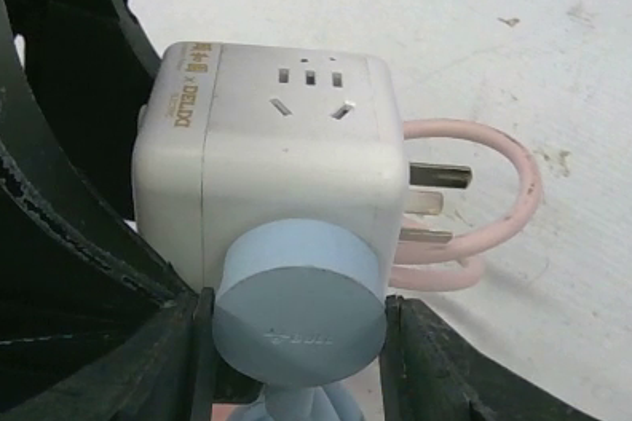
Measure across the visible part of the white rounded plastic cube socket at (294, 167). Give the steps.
True span: about 5.6 cm
Opposite edges: (133, 165), (407, 170)
Apparent span = sqrt((407 - 133)^2 + (170 - 165)^2) = 274 px
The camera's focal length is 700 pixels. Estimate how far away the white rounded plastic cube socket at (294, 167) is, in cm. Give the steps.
Distance = focal length * true span / apparent span = 700 * 5.6 / 274 = 14.3 cm
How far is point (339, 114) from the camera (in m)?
0.15
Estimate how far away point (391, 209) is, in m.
0.14
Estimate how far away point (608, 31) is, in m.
0.38
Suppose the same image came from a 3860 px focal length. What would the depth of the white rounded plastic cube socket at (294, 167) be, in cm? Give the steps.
Distance = focal length * true span / apparent span = 3860 * 5.6 / 274 = 78.9 cm
